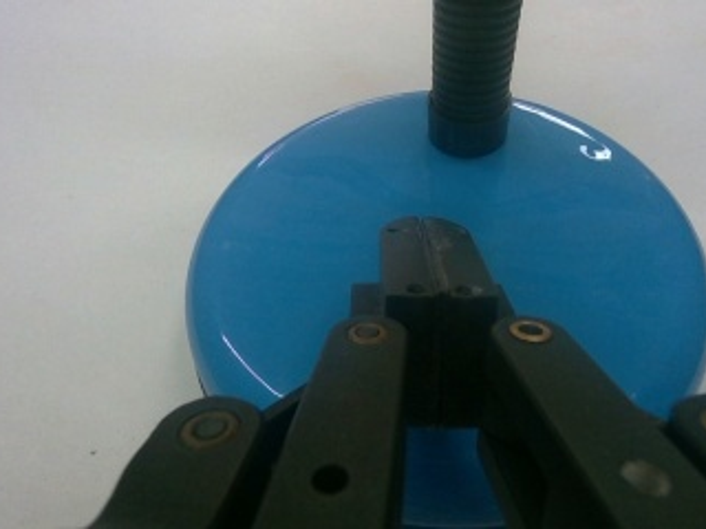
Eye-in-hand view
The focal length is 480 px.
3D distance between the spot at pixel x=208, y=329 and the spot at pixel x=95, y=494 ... 48 mm.
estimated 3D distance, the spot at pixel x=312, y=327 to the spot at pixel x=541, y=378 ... 62 mm.
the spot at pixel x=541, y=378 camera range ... 60 mm.
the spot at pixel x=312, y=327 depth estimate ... 113 mm.
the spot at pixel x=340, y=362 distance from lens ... 66 mm.
